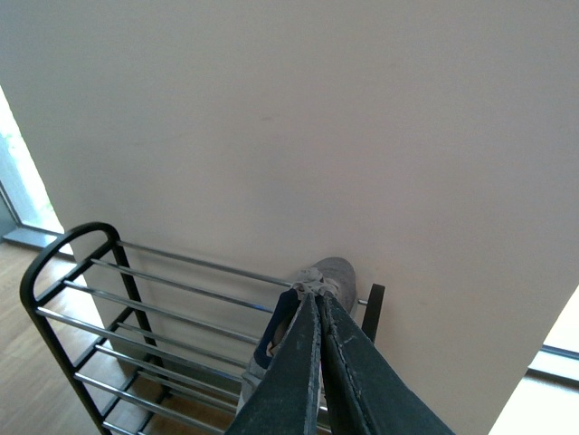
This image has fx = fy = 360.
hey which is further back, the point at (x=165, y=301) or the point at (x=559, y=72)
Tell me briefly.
The point at (x=165, y=301) is further away.
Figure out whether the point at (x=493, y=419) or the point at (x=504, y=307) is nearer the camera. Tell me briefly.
Going with the point at (x=504, y=307).
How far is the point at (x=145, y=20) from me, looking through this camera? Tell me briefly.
About 466 mm.
